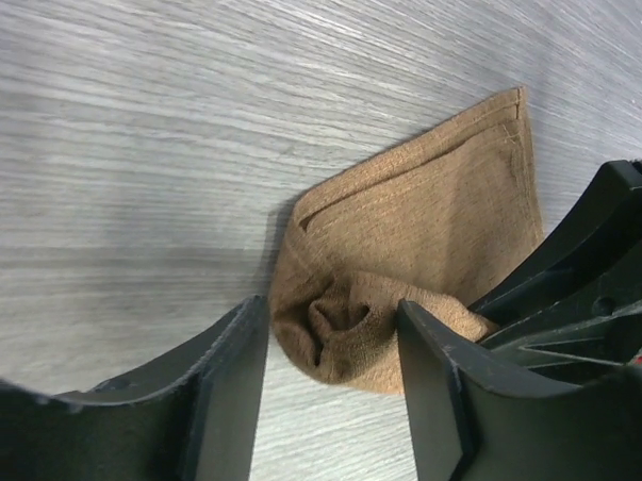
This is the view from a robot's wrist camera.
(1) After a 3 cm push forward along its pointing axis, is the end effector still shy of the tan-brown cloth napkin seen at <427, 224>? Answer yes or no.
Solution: yes
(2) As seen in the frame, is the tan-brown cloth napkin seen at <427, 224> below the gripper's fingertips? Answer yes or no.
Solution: no
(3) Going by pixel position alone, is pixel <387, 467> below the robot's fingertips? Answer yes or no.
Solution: yes
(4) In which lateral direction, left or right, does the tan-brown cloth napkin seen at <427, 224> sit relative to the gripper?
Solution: right
